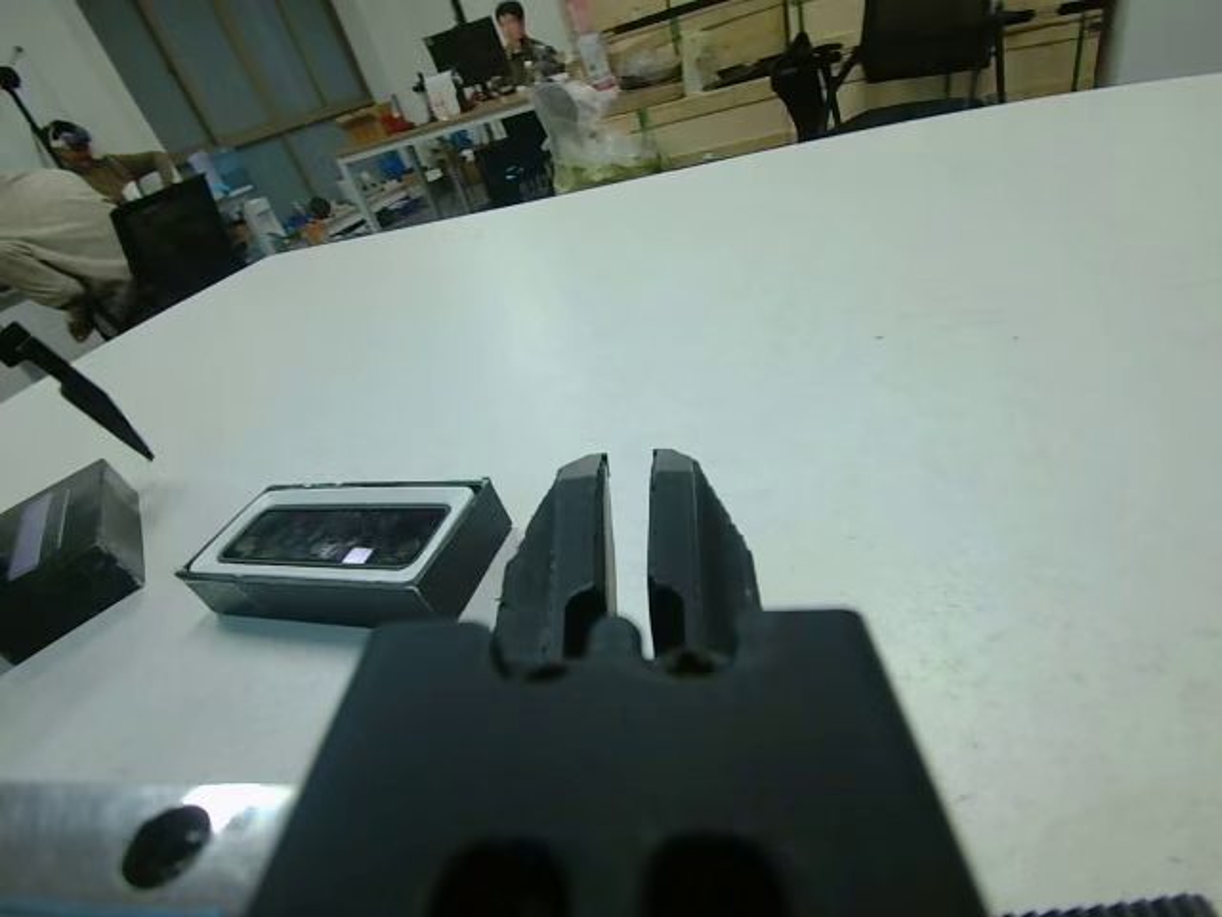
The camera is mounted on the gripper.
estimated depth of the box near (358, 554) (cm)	18.1
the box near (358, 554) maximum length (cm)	11.1
